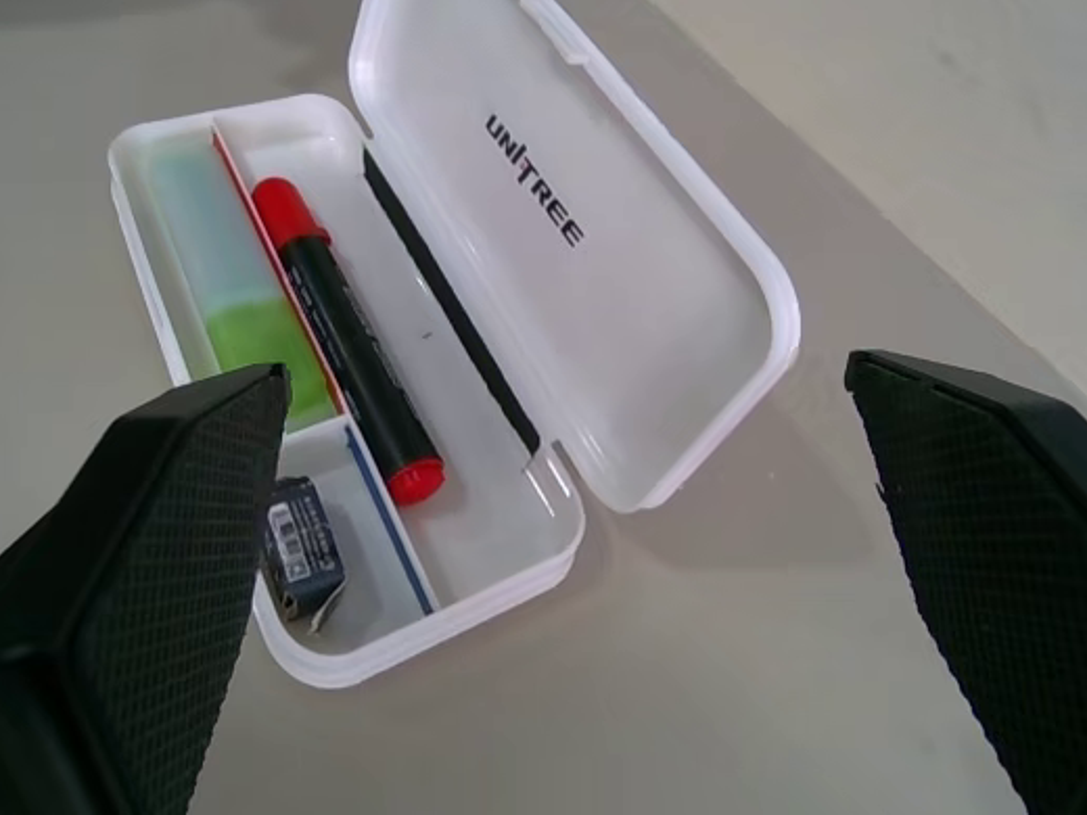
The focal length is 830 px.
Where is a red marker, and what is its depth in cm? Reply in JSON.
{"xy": [406, 458], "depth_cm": 22.3}
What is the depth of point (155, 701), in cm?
6.5
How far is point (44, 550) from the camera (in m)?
0.06
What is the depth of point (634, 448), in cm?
23.1
